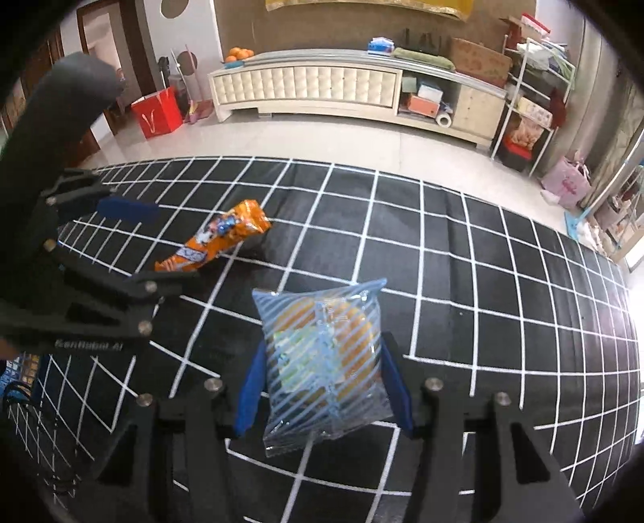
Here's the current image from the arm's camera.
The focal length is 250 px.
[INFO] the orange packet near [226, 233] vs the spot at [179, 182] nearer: The orange packet near [226, 233].
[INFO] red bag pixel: [159, 113]
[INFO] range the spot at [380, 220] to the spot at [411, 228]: 3.0 cm.
